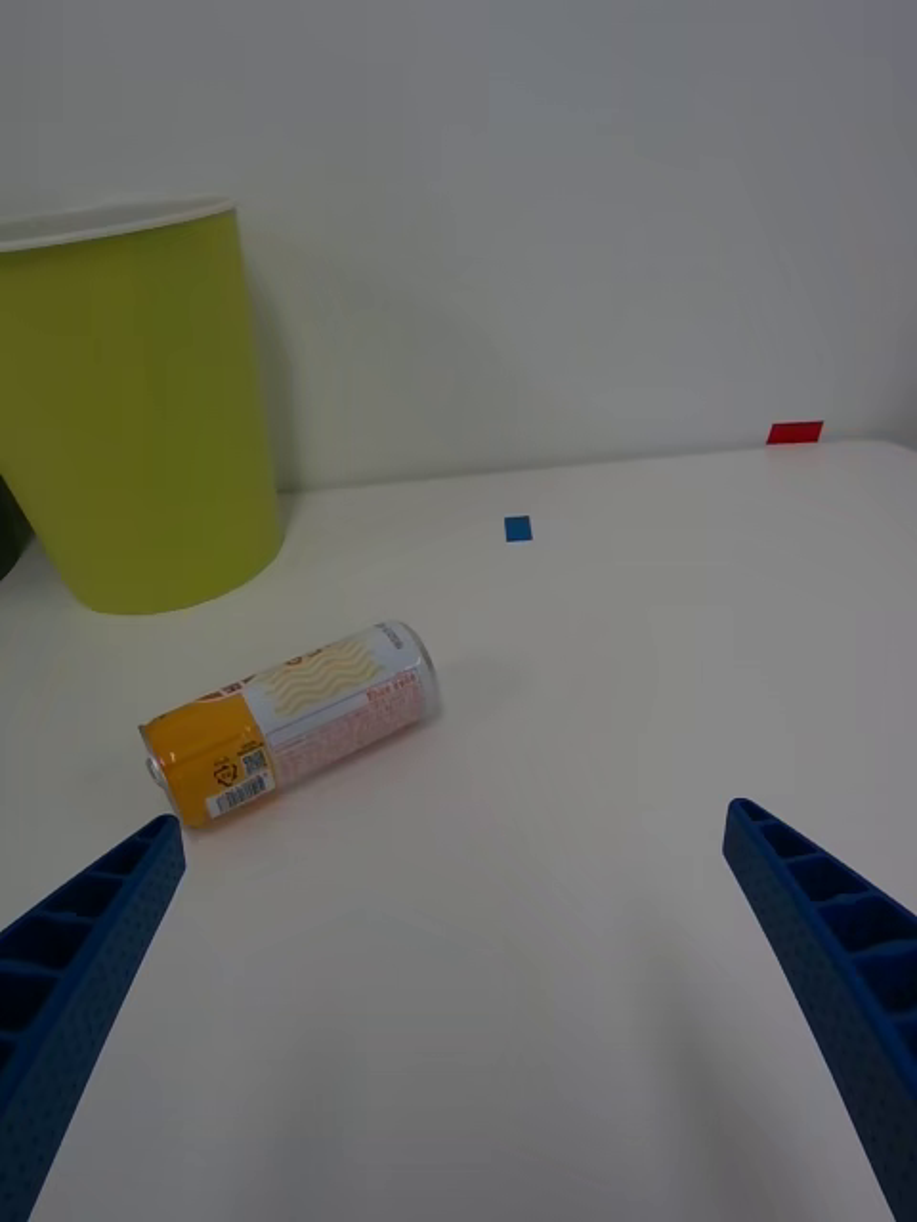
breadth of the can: 52 mm
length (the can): 131 mm
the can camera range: 334 mm
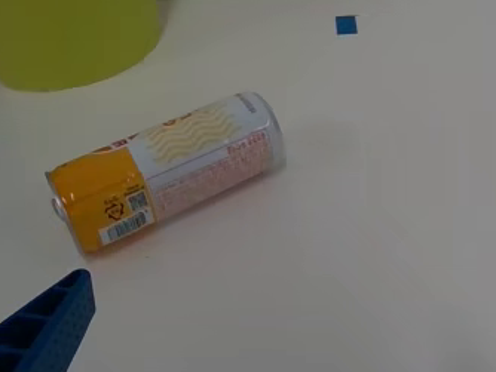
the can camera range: 327 mm
